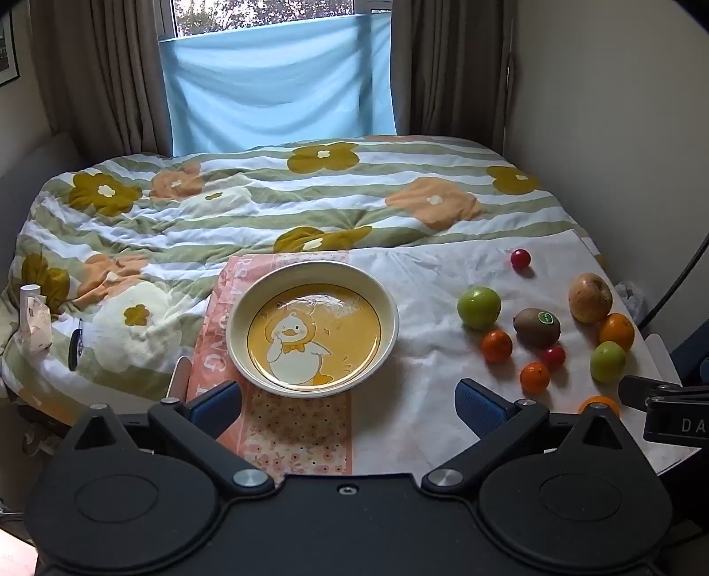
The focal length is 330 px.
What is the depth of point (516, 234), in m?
0.814
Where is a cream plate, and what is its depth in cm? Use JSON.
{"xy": [313, 328], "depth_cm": 39.8}
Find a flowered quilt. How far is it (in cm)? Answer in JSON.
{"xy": [126, 244], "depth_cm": 86.9}
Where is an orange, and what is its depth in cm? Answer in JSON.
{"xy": [496, 344], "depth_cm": 34.7}
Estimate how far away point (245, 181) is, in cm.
103.2
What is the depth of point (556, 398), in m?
0.321
